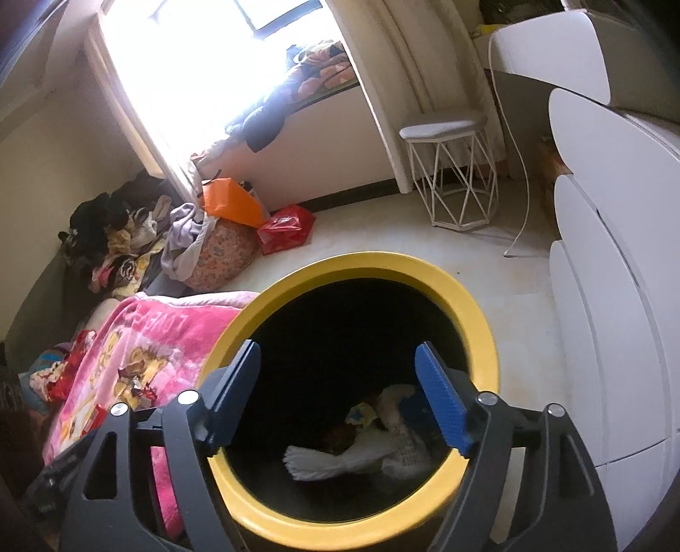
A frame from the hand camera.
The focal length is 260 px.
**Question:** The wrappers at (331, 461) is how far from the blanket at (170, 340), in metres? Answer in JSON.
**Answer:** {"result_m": 0.32}

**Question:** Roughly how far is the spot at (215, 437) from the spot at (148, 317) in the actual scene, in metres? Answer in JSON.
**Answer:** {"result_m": 0.54}

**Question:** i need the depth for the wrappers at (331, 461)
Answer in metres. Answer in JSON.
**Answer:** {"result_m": 0.25}

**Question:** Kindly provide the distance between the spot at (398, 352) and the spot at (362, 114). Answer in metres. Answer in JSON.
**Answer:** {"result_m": 1.20}

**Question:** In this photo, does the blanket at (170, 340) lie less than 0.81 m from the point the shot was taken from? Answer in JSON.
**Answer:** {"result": true}

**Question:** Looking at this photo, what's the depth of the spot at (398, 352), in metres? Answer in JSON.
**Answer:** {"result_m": 0.31}

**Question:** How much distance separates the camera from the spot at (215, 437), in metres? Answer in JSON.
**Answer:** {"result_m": 0.06}

